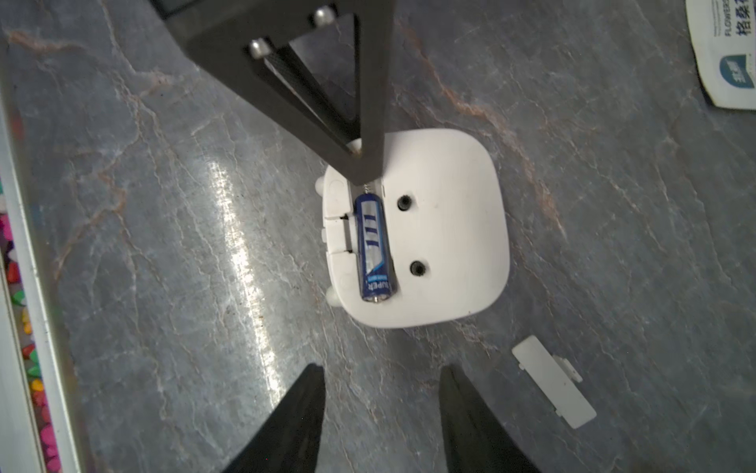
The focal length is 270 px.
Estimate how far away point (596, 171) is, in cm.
17.8
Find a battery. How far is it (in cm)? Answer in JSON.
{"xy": [375, 246], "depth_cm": 12.1}
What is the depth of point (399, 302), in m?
0.12
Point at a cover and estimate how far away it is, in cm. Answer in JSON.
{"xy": [552, 380], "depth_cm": 16.3}
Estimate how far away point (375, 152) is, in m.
0.12
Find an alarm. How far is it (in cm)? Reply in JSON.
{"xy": [442, 229], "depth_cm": 12.6}
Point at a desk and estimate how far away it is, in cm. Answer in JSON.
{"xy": [163, 205], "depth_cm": 15.9}
